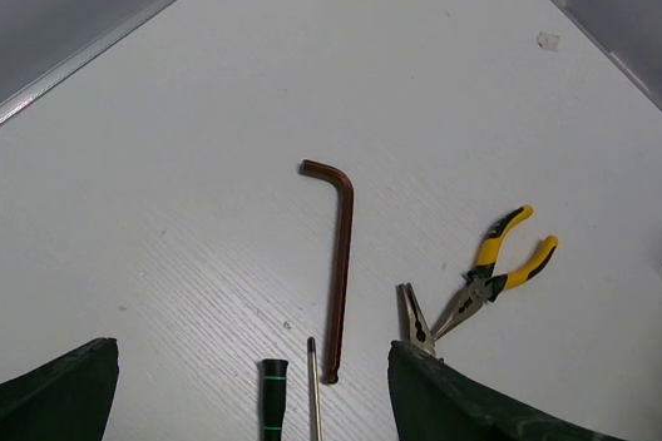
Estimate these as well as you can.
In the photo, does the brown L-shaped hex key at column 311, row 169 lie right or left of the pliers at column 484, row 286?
left
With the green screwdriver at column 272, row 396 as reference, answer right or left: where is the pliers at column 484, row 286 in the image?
right
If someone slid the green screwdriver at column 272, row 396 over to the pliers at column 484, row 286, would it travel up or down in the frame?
up
